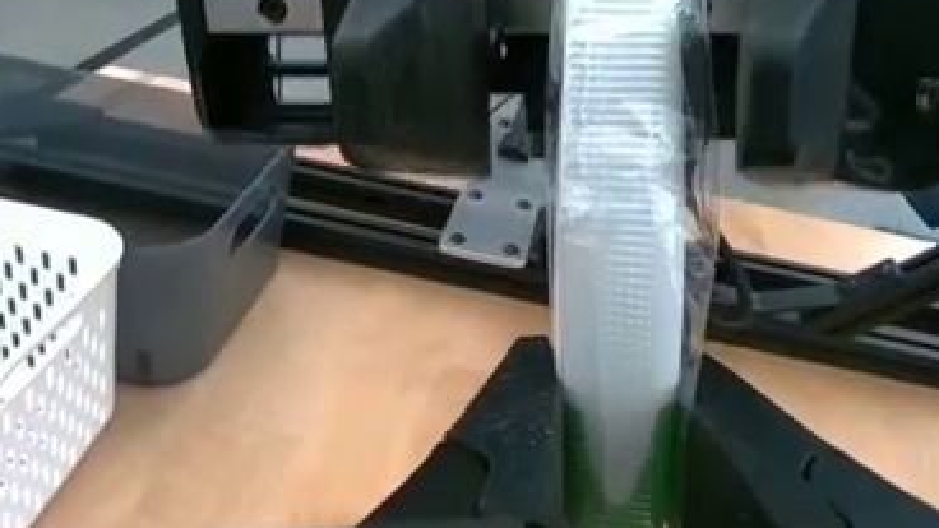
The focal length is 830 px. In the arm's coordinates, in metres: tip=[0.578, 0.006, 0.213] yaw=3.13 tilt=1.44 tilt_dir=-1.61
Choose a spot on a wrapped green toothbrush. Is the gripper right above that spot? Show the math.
Wrapped green toothbrush: pixel (618, 218)
Spot straight below the gripper: (611, 369)
Offset right in the picture: about -0.007 m
Offset up in the picture: about -0.015 m (measured parallel to the ground, though from here the point appears above the landing spot)
Picture right, in the arm's axes = (cos(yaw), sin(yaw)) = (cos(3.13), sin(3.13)) = (-1.000, 0.012)
Picture up, in the arm's axes = (-sin(yaw), cos(yaw)) = (-0.012, -1.000)
Move = offset right * picture right + offset up * picture up = -0.007 * (-1.000, 0.012) + (-0.015) * (-0.012, -1.000) = (0.007, 0.015) m
Target = tip + move = (0.578, 0.006) + (0.007, 0.015) = (0.585, 0.021) m
Length of the move = sqrt(0.007^2 + 0.015^2) = 0.017 m
Lined up (within 0.02 m)? 0.017 < 0.02, so yes
